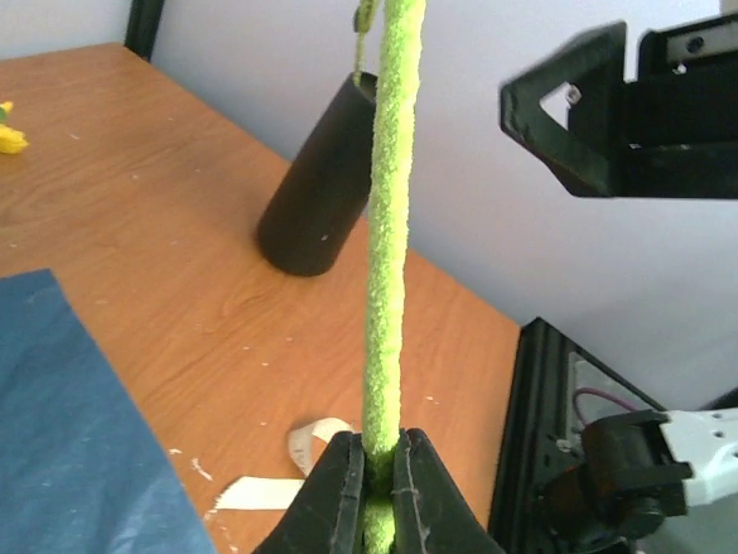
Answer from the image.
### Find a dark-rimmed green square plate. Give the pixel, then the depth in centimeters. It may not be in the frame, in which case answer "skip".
skip

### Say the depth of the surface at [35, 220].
43.7 cm

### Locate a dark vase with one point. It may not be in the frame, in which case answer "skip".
[324, 178]

